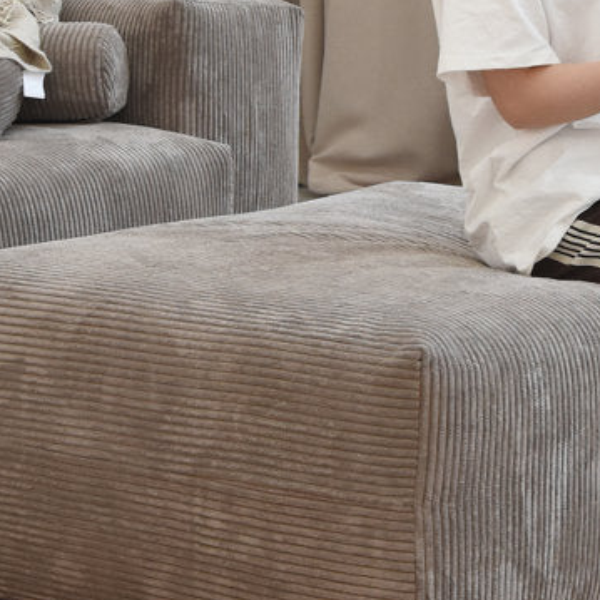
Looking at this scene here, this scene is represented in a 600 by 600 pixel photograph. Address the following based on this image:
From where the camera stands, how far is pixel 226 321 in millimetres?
1570

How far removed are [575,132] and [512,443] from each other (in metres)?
0.43

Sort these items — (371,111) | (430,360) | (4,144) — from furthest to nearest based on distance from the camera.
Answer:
(371,111) → (4,144) → (430,360)

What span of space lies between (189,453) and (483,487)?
0.25 m

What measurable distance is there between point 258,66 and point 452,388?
58.2 inches

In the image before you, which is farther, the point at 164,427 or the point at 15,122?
the point at 15,122

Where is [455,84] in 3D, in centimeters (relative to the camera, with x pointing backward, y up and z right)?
(-183, 21, 15)

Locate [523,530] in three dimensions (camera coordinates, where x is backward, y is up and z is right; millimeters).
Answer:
(-1536, -188, 183)

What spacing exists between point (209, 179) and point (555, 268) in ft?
3.09

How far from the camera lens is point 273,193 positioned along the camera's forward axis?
2917mm

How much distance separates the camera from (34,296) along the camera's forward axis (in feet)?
5.57

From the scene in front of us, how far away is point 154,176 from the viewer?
2.57 meters

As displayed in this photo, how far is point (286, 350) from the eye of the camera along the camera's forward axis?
1.52m

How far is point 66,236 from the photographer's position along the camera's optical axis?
2442 millimetres

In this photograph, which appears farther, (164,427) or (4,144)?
(4,144)

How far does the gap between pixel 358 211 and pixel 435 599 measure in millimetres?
712

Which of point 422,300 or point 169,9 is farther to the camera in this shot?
point 169,9

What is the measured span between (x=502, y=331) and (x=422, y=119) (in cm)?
273

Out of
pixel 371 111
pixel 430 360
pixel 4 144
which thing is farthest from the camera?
pixel 371 111

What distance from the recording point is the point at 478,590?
1503mm

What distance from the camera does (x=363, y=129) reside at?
4296 millimetres

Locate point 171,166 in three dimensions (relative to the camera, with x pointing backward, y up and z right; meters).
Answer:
(-2.60, 0.19, -0.18)

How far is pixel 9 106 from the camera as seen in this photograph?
8.43 ft
